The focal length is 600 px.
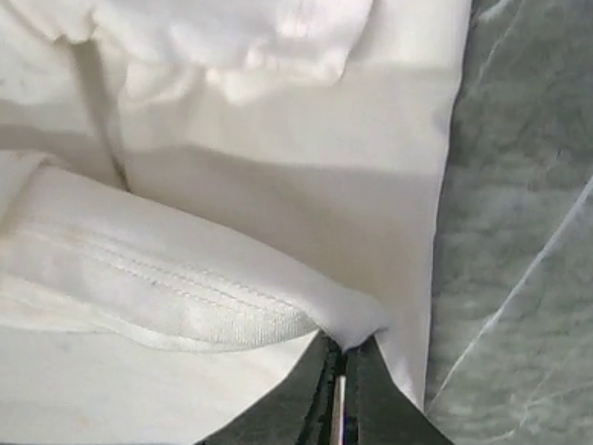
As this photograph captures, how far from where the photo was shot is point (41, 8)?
0.169 m

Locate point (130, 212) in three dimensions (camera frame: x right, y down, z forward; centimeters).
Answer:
(-4.2, -0.2, 16.1)

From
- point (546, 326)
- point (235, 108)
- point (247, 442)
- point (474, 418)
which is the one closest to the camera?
point (247, 442)

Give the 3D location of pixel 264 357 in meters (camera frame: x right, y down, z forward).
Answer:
(-0.012, 0.051, 0.225)

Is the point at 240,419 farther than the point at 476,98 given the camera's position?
No

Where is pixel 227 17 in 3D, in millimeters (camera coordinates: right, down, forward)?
(-17, -52, 158)

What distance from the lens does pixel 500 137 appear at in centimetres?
17.5

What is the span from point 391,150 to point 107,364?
0.493 feet

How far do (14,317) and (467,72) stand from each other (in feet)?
0.477

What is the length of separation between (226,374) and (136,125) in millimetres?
100

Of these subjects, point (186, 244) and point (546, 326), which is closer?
point (186, 244)

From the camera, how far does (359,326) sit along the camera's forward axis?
129 millimetres

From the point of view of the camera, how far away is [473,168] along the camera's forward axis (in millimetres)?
183

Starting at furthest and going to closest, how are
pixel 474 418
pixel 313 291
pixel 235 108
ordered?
pixel 474 418 > pixel 235 108 > pixel 313 291

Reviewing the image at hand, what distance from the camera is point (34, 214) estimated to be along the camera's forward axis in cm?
17.0

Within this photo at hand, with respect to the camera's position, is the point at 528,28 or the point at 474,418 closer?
the point at 528,28

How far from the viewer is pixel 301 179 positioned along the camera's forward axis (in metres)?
0.188

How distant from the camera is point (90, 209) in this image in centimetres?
16.4

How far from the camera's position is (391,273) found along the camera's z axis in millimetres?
196

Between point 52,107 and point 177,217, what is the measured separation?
63 millimetres

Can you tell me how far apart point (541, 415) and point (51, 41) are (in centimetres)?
22.2

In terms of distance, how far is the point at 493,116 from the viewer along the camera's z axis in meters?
0.172

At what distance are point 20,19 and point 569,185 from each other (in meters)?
0.163
